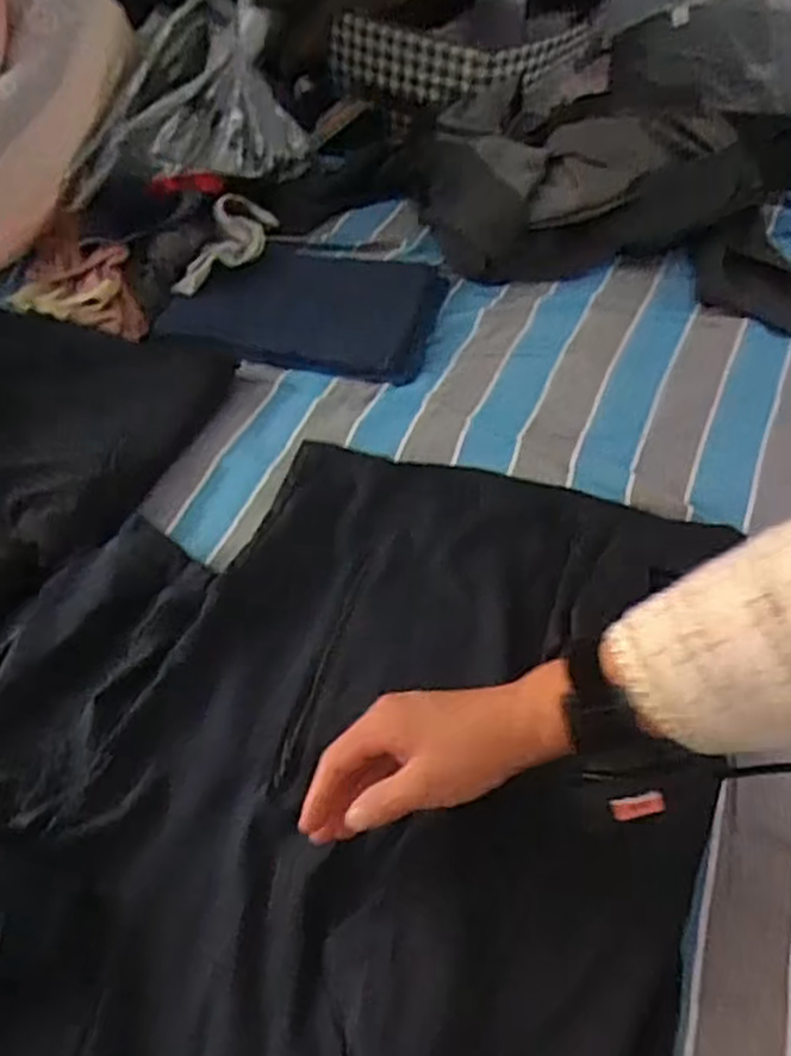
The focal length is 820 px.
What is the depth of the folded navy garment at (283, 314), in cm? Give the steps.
Edge pixels: (172, 298), (429, 337)
Physical span: about 29.3 cm
Span in the image = sqrt((429 - 172)^2 + (337 - 298)^2) = 260 px
Distance from the camera = focal length * physical span / span in the image = 820 * 29.3 / 260 = 92.4 cm
